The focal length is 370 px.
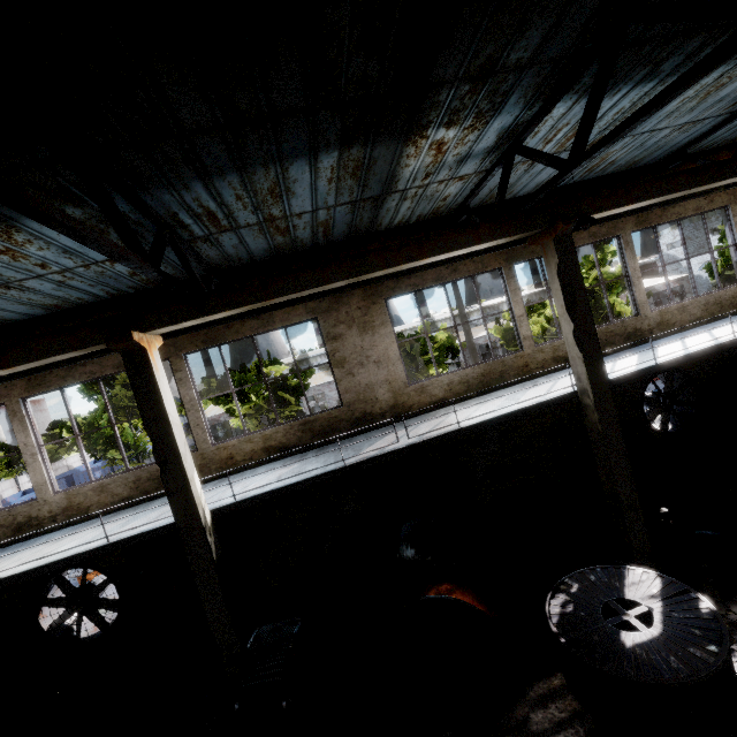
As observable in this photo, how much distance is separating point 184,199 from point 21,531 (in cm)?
967

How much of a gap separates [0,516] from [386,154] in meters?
12.6

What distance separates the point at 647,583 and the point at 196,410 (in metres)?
10.1

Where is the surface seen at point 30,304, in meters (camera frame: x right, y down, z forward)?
(-7.87, -1.49, 8.58)

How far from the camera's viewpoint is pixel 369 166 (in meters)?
6.82

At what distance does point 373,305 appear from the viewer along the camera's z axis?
10547 millimetres

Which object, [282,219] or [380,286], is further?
[380,286]

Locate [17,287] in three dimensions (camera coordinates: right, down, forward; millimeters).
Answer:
(-7174, -1661, 7539)

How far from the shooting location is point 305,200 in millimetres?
7441

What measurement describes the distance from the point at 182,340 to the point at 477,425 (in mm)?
7901

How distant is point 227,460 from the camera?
397 inches

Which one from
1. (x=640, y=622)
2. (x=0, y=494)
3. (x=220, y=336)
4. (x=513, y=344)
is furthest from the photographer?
(x=0, y=494)

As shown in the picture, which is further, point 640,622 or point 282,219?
point 282,219

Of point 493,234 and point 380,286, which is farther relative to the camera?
point 380,286

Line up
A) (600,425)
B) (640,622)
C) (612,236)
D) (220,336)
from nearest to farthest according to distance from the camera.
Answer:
(640,622)
(600,425)
(220,336)
(612,236)

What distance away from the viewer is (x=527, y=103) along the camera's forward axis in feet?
20.5

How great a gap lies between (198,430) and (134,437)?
20350mm

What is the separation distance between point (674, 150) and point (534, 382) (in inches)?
322

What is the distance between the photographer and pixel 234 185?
6.18 m

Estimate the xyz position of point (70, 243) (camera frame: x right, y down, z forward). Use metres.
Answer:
(-5.23, -2.20, 6.48)

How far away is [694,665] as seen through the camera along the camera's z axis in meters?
4.28

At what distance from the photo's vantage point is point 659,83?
6883 mm

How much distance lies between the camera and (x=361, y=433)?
34.6 feet
